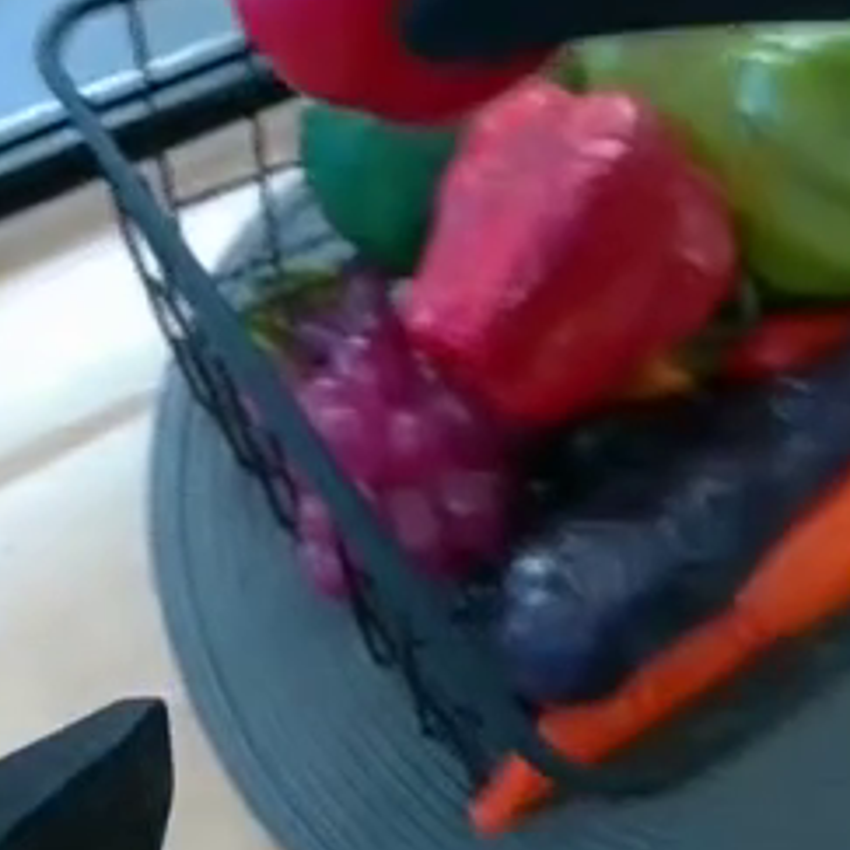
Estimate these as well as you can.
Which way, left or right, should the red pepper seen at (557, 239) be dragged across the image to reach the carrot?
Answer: Right
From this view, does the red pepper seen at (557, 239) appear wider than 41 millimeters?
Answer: Yes
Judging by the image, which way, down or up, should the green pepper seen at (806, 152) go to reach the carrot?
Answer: Down
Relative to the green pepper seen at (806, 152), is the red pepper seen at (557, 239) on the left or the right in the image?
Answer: Left
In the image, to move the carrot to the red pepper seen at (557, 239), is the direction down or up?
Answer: Up
